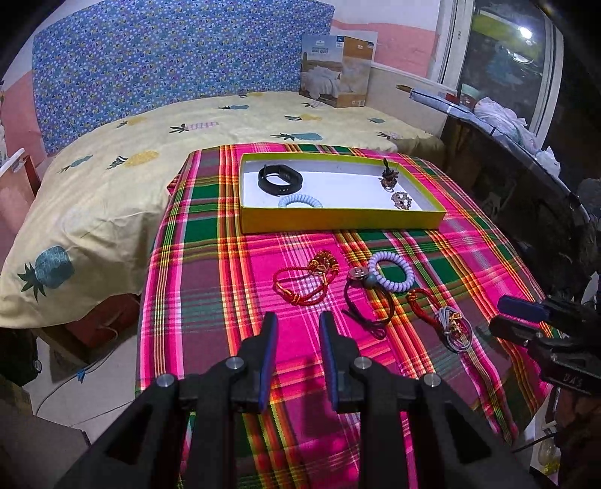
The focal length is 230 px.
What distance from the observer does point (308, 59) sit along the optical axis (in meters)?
1.129

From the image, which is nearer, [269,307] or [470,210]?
[269,307]

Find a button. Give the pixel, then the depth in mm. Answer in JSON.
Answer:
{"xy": [358, 273], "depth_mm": 206}

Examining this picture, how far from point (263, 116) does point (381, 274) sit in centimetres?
93.1

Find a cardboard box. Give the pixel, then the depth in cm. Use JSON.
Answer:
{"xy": [336, 70], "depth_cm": 104.5}

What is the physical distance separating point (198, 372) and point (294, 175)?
0.269 metres

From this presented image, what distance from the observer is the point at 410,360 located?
164mm

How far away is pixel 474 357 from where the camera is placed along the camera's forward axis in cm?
16.3

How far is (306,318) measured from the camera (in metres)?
0.184

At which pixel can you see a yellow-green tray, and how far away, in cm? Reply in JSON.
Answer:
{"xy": [338, 222], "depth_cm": 25.2}

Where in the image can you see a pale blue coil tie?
[301,199]

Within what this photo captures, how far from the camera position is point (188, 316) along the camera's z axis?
6.61 inches

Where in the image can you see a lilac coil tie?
(391, 272)

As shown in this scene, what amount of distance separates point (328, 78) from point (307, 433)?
161.9cm

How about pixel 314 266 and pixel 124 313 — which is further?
pixel 124 313

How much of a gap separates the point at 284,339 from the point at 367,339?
6.8 centimetres

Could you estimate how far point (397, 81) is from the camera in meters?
1.054

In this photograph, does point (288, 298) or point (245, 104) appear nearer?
point (288, 298)

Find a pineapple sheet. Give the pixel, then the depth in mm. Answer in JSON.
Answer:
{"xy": [113, 169], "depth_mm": 459}

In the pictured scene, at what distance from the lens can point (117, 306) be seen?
20.29 inches

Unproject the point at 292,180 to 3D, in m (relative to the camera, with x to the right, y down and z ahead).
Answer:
(-0.007, -0.110, 0.314)

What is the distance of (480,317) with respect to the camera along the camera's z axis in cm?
19.8

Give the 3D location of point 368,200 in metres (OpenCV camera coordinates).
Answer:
(0.104, -0.084, 0.317)
